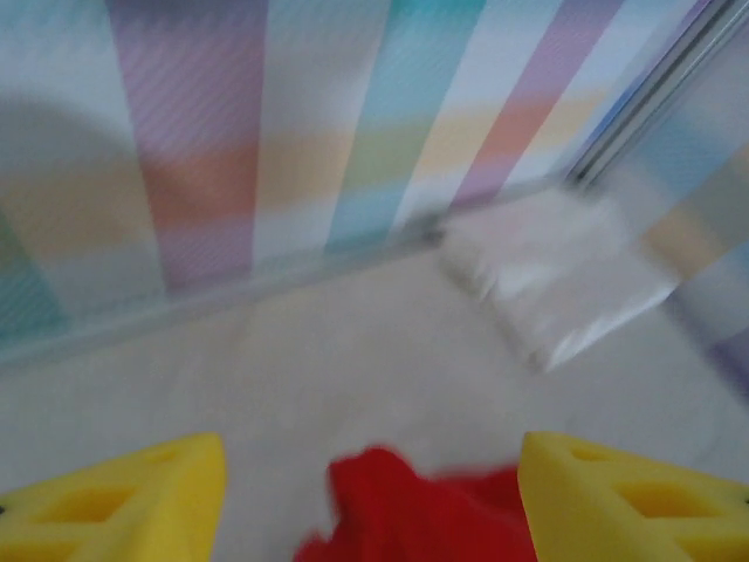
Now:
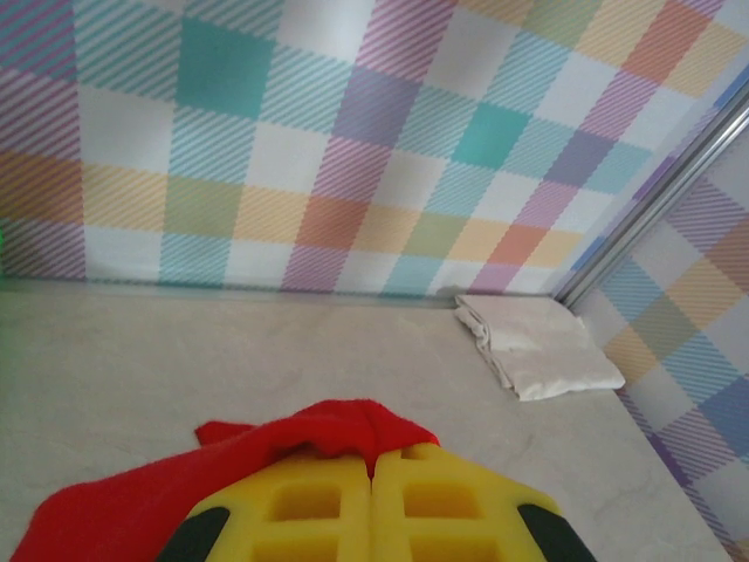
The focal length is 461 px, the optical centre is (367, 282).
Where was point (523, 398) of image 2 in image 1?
[554, 363]
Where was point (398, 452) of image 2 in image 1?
on the gripper
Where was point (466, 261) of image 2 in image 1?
[442, 172]
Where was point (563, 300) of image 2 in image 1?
[582, 175]
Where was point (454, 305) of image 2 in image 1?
[435, 235]
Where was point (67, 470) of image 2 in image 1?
out of view
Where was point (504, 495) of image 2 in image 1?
on the gripper
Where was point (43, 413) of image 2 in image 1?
out of view
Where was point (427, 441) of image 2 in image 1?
on the gripper
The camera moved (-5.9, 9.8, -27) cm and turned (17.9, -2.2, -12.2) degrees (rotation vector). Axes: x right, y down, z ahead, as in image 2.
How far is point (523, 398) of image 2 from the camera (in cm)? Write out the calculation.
Same point in image 1: (554, 363)
Lens distortion: small
Without the rotation = (554, 363) rotated by (-17.9, 2.2, 12.2) degrees = (560, 576)
Disparity in y = 576 - 398 = 178 px
Pixels from centre = 576 - 282 = 294 px
Depth = (focal length * move down - pixels from centre * move ahead) / disparity = (461 * 9.8 - 294 * (-27)) / 178 = (4517.8 - (-7938)) / 178 = 12455.8 / 178 = 70.0 cm
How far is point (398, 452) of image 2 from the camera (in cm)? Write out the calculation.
Same point in image 1: it moves with the camera, so can't triangulate
Depth ≈ 8.1 cm
